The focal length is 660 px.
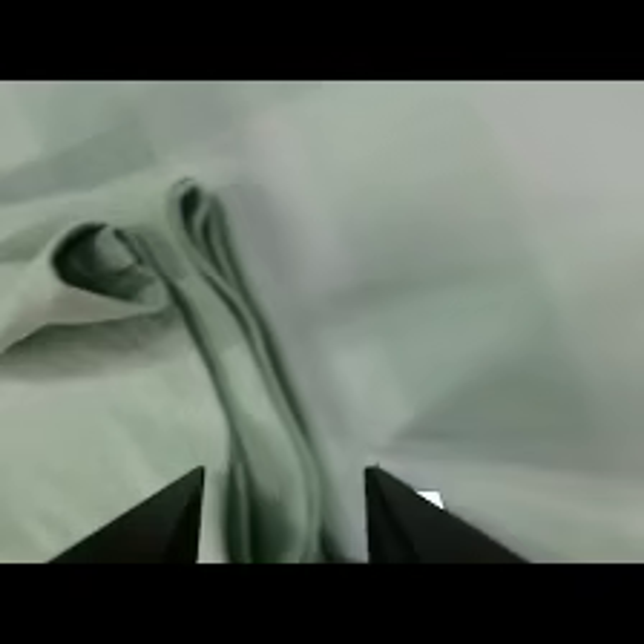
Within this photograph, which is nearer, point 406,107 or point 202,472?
point 406,107

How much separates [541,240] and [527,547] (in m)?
0.082

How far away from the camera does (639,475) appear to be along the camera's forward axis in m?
0.142

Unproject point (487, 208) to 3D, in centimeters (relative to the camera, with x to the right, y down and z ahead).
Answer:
(4.2, -3.0, 13.2)

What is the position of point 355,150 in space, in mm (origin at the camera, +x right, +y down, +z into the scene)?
(16, -45, 142)

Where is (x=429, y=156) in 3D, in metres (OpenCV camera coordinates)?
(0.030, -0.041, 0.134)

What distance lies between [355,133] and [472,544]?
9.1 centimetres

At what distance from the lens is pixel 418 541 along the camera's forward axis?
0.479ft

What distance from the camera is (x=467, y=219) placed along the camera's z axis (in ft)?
0.447

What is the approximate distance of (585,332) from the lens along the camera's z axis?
0.133 metres

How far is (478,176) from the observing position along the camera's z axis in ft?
0.426

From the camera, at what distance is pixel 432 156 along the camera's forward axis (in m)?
0.134

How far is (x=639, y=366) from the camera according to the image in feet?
0.425

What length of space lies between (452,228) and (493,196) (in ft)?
0.037

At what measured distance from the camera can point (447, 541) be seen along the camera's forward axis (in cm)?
14.1

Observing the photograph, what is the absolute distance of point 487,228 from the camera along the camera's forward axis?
0.441 feet

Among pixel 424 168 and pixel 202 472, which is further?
pixel 202 472

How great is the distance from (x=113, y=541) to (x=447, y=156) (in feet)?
0.343

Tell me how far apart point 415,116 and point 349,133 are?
0.016 metres
